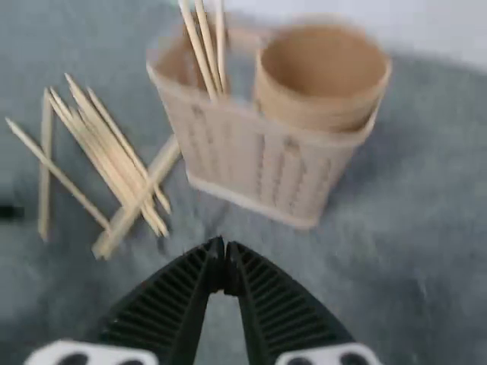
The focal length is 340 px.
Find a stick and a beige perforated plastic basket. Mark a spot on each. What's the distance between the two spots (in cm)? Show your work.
Stick: at (31, 144), depth ≈ 38.0 cm
Beige perforated plastic basket: at (276, 169), depth ≈ 26.1 cm
Offset across the image ≈ 26.3 cm
Depth offset = 38.0 - 26.1 = 11.9 cm
Total distance = √(offset across the image² + depth offset²) = √(26.3² + 11.9²) = 28.9 cm
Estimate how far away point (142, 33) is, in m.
0.461
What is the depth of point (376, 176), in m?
0.357
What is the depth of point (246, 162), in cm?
27.3
